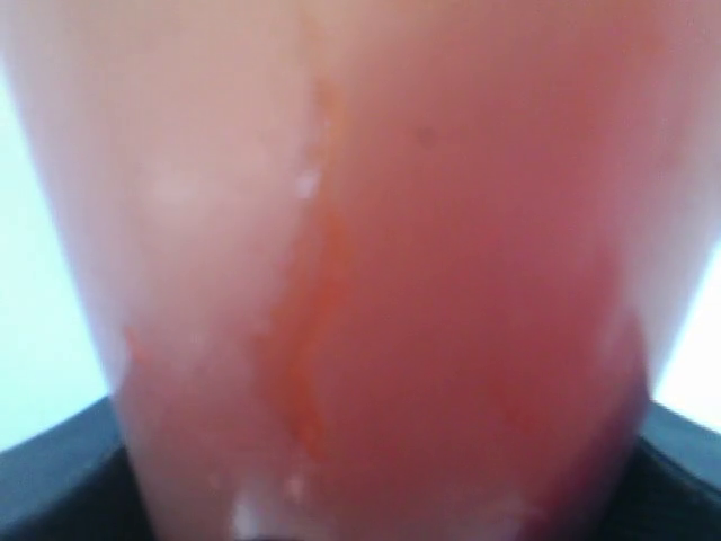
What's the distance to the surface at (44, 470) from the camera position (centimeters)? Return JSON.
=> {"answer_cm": 7.0}
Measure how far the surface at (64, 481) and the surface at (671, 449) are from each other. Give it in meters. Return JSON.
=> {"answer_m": 0.078}
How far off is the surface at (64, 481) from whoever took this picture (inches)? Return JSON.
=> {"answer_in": 2.7}
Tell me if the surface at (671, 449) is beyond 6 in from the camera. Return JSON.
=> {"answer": false}
